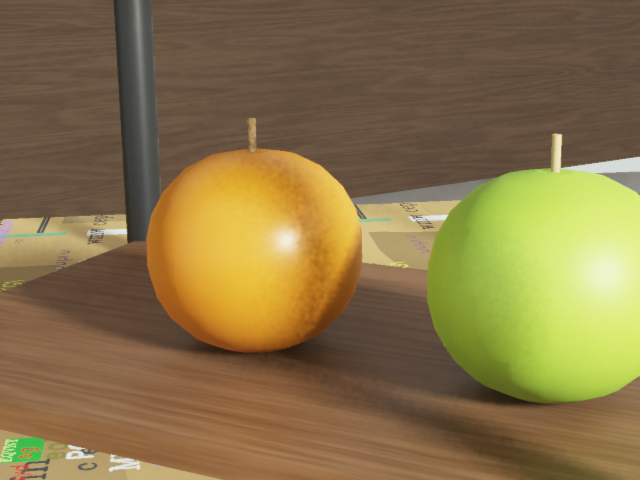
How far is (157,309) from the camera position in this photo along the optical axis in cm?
39.0

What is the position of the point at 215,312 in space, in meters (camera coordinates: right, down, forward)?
(-0.031, 0.021, 0.319)

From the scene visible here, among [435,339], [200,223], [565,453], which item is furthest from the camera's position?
[435,339]

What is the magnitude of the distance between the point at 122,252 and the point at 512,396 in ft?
0.732

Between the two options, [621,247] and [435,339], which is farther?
[435,339]

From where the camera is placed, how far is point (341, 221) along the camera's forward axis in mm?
327

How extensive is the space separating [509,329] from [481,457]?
0.033m

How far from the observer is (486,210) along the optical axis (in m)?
0.286

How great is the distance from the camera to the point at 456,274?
285 mm

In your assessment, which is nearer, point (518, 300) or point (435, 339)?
point (518, 300)

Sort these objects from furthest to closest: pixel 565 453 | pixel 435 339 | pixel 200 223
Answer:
1. pixel 435 339
2. pixel 200 223
3. pixel 565 453

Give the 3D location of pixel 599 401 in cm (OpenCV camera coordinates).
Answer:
(7.8, 4.5, 30.3)

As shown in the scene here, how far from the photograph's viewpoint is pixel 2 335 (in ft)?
1.196

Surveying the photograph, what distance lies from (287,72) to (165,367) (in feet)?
13.081

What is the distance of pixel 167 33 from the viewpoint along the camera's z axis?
3960 millimetres

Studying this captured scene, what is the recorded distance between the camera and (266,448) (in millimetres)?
276

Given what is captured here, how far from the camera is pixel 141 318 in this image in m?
0.380

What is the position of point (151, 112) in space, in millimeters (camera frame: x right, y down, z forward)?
(-74, -56, 477)

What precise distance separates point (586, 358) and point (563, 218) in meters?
0.036

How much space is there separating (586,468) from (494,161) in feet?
15.523

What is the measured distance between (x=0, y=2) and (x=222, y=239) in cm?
355.9

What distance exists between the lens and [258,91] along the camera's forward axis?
4.207 m
